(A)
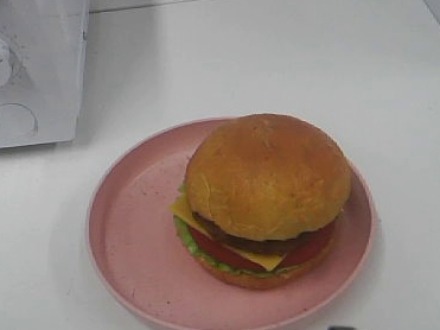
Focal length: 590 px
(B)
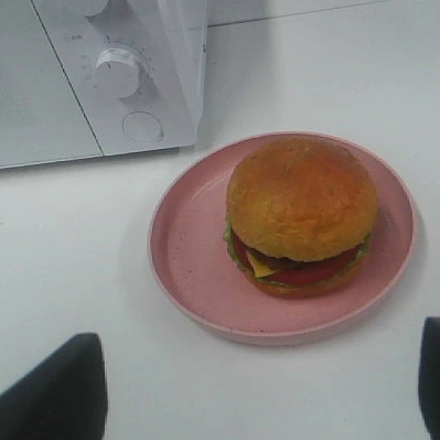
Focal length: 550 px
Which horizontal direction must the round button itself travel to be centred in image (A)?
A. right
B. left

A.

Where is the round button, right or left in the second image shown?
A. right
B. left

B.

